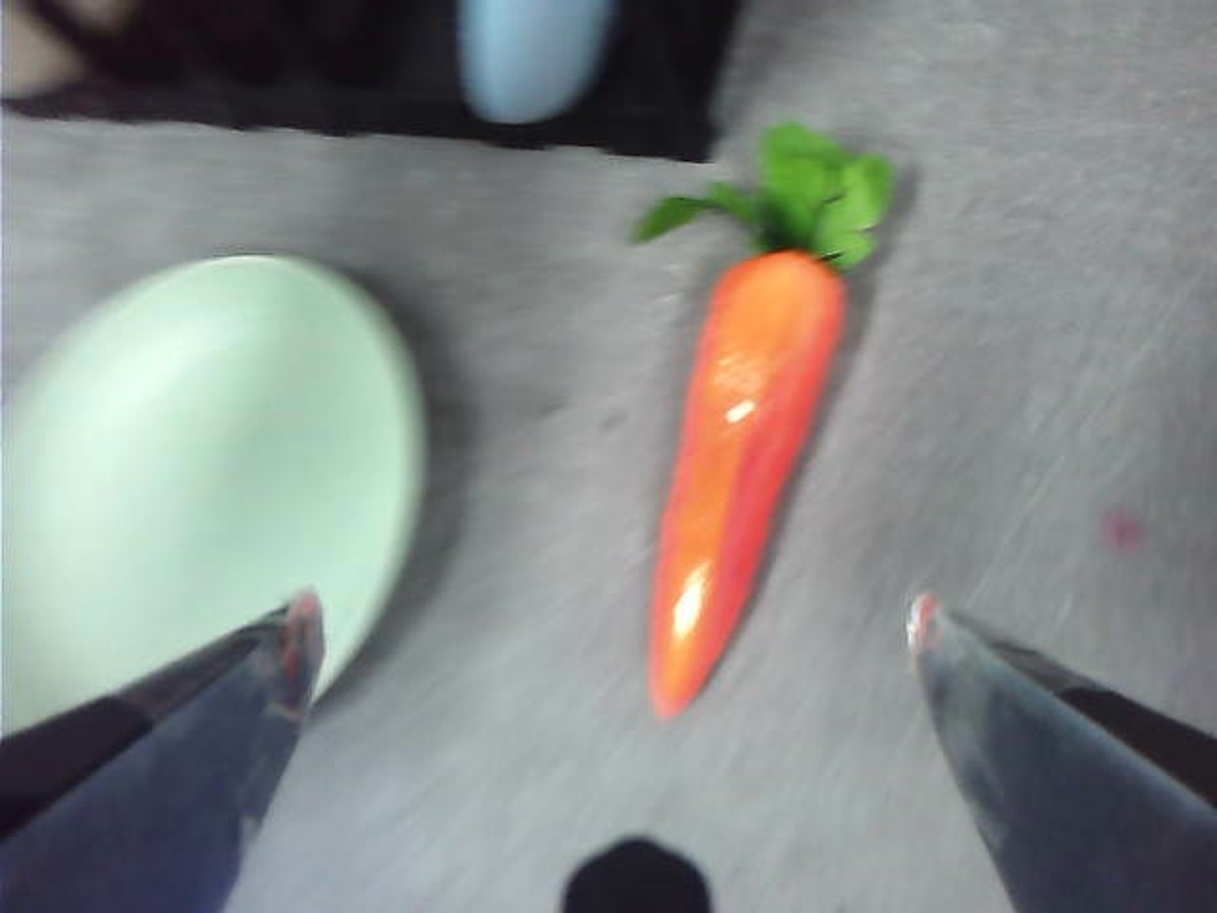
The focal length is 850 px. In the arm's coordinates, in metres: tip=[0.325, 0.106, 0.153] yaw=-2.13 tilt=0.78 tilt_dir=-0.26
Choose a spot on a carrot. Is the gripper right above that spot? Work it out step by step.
Carrot: at (740, 466)
Where the gripper would land: (748, 701)
Offset right in the picture ≈ 0.005 m
Offset up in the picture ≈ 0.062 m
Picture right, in the arm's axes = (cos(yaw), sin(yaw)) = (cos(-2.13), sin(-2.13)) = (-0.531, -0.848)
Picture up, in the arm's axes = (-sin(yaw), cos(yaw)) = (0.848, -0.531)
Move = offset right × picture right + offset up × picture up = 0.005 × (-0.531, -0.848) + 0.062 × (0.848, -0.531) = (0.050, -0.037) m
New position = tip + move = (0.325, 0.106) + (0.050, -0.037) = (0.375, 0.069) m
Distance to move = √(0.050² + (-0.037)²) = 0.062 m
Lined up (within 0.02 m)? 0.062 ≥ 0.02, so no
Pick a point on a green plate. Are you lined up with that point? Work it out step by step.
Green plate: at (193, 478)
Where the gripper would land: (748, 701)
Offset right in the picture ≈ -0.219 m
Offset up in the picture ≈ 0.090 m
Picture right, in the arm's axes = (cos(yaw), sin(yaw)) = (cos(-2.13), sin(-2.13)) = (-0.531, -0.848)
Picture up, in the arm's axes = (-sin(yaw), cos(yaw)) = (0.848, -0.531)
Move = offset right × picture right + offset up × picture up = -0.219 × (-0.531, -0.848) + 0.090 × (0.848, -0.531) = (0.193, 0.138) m
New position = tip + move = (0.325, 0.106) + (0.193, 0.138) = (0.518, 0.244) m
Distance to move = √(0.193² + 0.138²) = 0.237 m
Lined up (within 0.02 m)? 0.237 ≥ 0.02, so no
